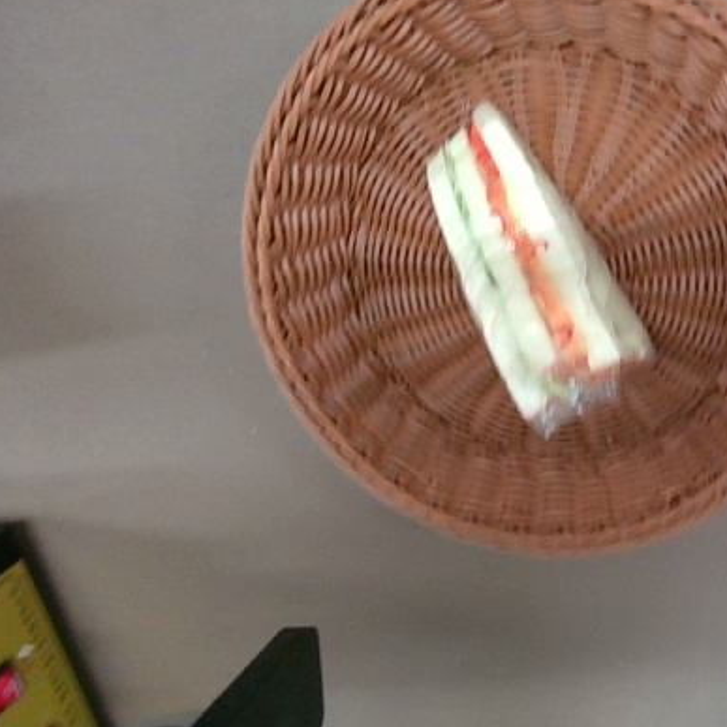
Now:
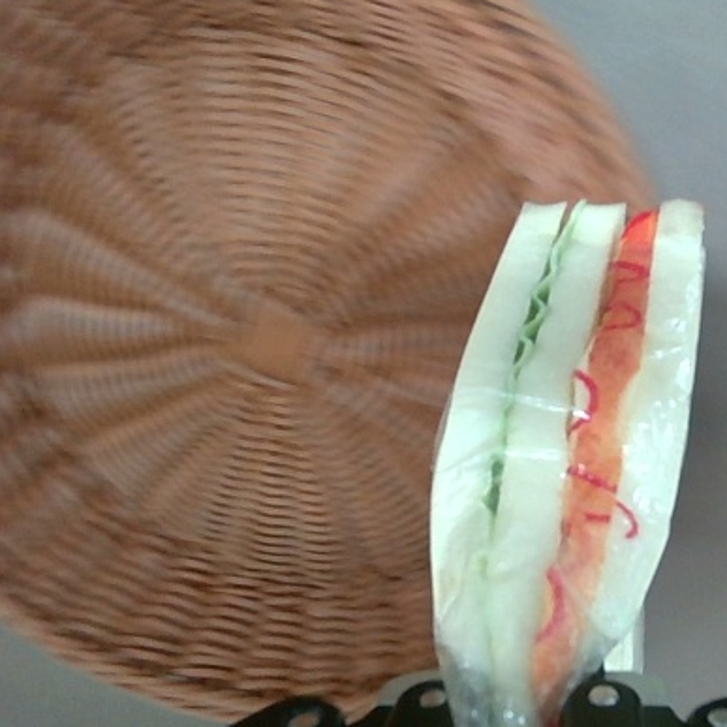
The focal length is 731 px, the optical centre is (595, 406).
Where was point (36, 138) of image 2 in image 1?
[359, 179]
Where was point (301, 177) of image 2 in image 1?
[541, 153]
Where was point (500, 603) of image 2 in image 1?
moved
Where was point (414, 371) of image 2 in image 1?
[647, 271]
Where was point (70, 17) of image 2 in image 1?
[381, 87]
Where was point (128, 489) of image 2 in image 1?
[458, 416]
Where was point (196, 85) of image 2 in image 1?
[456, 109]
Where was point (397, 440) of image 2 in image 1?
[644, 326]
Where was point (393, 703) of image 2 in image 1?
on the gripper
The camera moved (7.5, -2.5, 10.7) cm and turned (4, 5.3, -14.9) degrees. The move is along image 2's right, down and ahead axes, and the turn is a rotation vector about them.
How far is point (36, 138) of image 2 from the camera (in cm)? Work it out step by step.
Match in image 1: (359, 179)
Lens distortion: small
With the camera's turn undone = (359, 179) rotated by (-4, -5.3, 14.9) degrees = (350, 166)
Parallax in x = 350 − 36 = 314 px
Pixels from centre = 350 − 595 = -245 px
Depth = (focal length × move right − pixels from centre × move ahead) ÷ parallax = (731 × 7.5 − (-245) × 10.7) ÷ 314 = (5482.5 − (-2621.5)) ÷ 314 = 8104 ÷ 314 = 25.8 cm
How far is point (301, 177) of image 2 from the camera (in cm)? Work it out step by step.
Match in image 1: (541, 153)
Lens distortion: small
With the camera's turn undone = (541, 153) rotated by (-4, -5.3, 14.9) degrees = (535, 193)
Parallax in x = 535 − 301 = 234 px
Pixels from centre = 535 − 595 = -60 px
Depth = (focal length × move right − pixels from centre × move ahead) ÷ parallax = (731 × 7.5 − (-60) × 10.7) ÷ 234 = (5482.5 − (-642)) ÷ 234 = 6124.5 ÷ 234 = 26.2 cm
